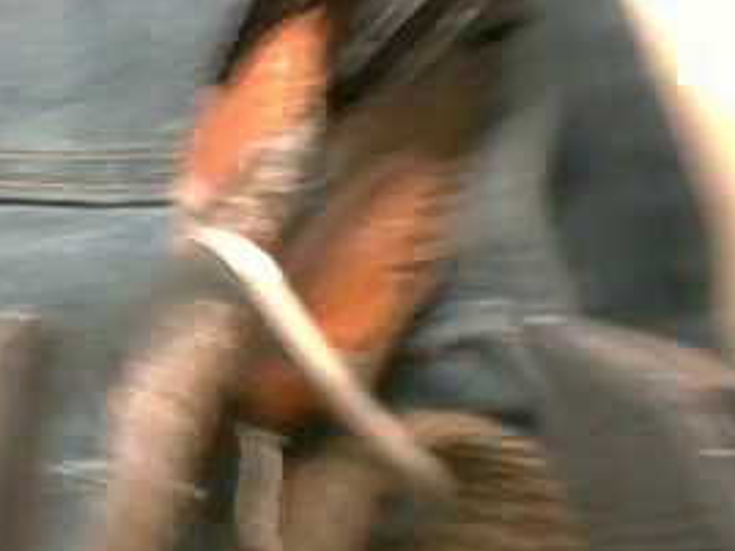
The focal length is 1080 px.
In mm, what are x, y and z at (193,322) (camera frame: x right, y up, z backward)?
(-21, -5, -126)

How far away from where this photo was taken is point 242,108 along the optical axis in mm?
139

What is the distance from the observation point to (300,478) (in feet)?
0.43

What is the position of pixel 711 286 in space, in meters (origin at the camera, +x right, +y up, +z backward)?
(0.060, -0.002, -0.198)

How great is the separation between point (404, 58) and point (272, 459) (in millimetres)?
59

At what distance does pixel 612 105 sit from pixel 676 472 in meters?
0.15

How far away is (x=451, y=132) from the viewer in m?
0.16

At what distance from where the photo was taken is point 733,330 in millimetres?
217

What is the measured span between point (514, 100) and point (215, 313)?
0.07m

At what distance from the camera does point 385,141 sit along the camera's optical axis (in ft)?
0.51

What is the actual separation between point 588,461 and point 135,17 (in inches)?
6.75

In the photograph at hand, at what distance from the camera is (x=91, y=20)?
231 mm

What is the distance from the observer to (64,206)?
20.1 cm

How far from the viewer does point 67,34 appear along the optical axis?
22.9 centimetres

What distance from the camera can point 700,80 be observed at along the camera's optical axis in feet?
0.83

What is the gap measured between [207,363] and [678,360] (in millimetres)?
57

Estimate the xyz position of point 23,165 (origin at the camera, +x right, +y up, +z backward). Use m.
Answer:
(-0.068, 0.022, -0.206)
